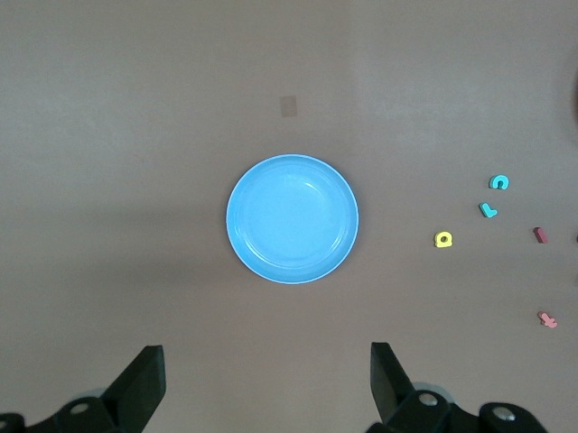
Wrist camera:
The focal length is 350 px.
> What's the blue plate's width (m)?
0.197
